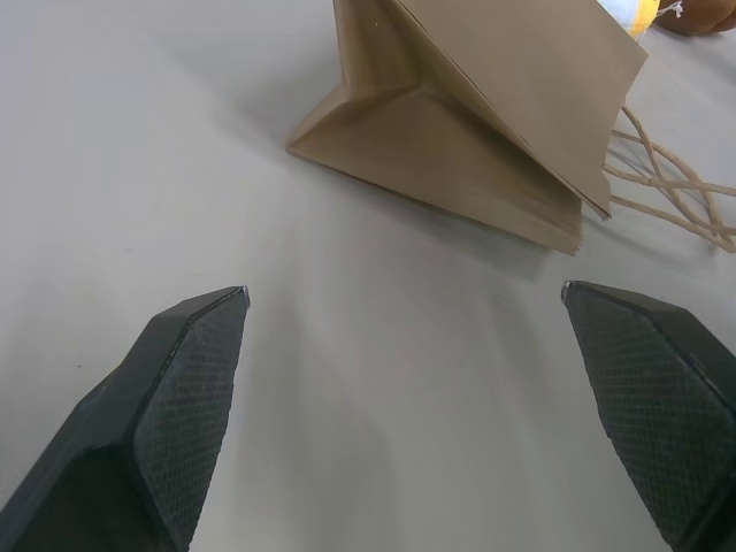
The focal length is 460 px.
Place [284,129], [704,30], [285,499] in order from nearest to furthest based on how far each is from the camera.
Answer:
[285,499] → [284,129] → [704,30]

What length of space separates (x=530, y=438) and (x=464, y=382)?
0.027m

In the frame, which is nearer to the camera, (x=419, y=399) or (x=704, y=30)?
(x=419, y=399)

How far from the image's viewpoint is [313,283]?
16.2 cm

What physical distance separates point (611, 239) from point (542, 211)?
44 millimetres

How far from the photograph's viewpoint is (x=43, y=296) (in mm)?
136

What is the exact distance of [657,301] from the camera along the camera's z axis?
79mm

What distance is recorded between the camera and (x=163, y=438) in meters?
0.062

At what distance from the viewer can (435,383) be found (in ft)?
0.496

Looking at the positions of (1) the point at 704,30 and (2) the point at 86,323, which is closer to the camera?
(2) the point at 86,323

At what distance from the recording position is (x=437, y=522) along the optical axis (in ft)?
0.414

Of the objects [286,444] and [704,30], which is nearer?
[286,444]

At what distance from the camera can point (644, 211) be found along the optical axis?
239 mm

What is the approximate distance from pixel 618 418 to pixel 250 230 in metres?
0.132

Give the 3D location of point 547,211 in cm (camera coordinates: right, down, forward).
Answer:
(8.1, -2.9, 20.5)

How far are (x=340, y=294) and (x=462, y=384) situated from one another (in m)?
0.052

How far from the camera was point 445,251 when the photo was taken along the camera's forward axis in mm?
186

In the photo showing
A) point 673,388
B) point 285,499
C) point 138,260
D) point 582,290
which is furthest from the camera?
point 138,260

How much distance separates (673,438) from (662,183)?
0.243 meters

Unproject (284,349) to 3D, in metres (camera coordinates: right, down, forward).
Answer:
(-0.027, 0.024, 0.146)

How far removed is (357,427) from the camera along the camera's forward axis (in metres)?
0.138

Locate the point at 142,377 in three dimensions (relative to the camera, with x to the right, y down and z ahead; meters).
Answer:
(-0.032, 0.015, 0.063)

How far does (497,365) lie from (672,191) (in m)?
0.179
